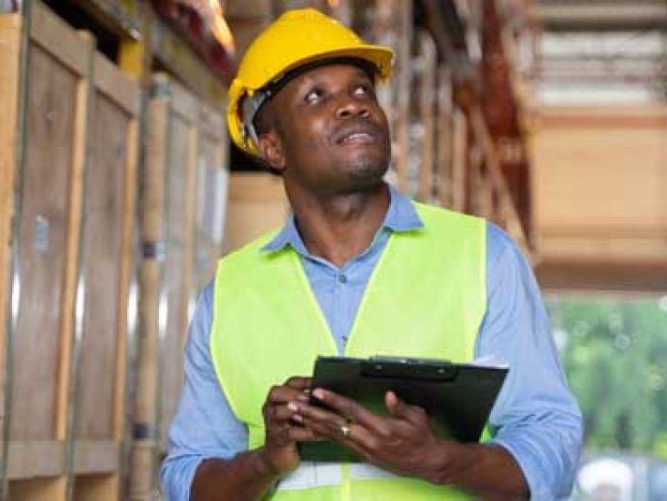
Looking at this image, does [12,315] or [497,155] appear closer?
[12,315]

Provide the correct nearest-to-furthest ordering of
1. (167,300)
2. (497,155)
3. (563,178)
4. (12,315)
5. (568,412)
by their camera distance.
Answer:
(568,412) < (12,315) < (167,300) < (497,155) < (563,178)

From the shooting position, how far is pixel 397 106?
12.7m

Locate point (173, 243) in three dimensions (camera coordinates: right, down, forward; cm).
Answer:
(-78, -3, 857)

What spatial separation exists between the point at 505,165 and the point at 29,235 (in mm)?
18561

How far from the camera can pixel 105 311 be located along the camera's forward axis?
24.7 ft

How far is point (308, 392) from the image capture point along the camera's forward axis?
3.45 meters

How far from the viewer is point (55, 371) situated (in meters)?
6.71

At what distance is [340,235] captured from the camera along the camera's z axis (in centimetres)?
396

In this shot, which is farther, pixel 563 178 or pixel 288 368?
pixel 563 178

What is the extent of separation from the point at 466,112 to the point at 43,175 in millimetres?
12874

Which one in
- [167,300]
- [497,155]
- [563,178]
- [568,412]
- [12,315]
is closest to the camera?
[568,412]

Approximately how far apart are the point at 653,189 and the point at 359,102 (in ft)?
80.6

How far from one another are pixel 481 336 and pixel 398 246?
285 millimetres

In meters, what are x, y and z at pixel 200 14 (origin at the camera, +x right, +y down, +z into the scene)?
(-0.69, -1.22, 9.04)

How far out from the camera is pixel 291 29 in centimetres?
402

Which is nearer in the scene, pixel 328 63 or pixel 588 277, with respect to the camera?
pixel 328 63

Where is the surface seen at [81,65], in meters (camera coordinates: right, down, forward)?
(-0.99, -0.73, 6.89)

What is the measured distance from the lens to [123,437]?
7756mm

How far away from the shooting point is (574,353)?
198 ft

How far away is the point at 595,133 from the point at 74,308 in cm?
2182

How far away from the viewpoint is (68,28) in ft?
21.9

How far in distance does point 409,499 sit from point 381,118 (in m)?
0.83
